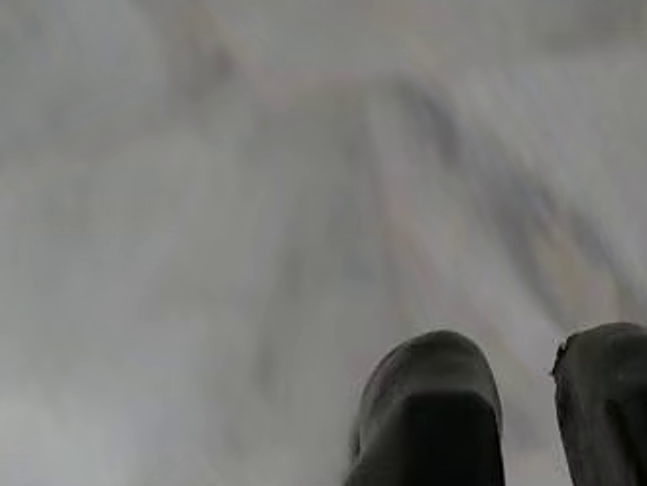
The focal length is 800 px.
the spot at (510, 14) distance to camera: 0.651 metres.
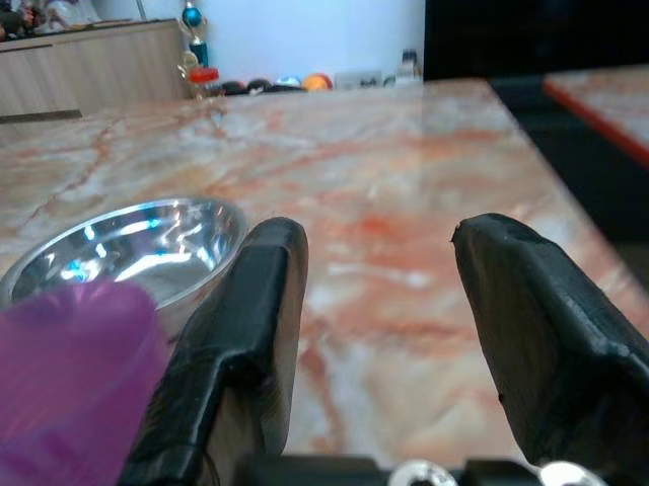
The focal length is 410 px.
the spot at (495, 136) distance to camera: 0.557 metres.
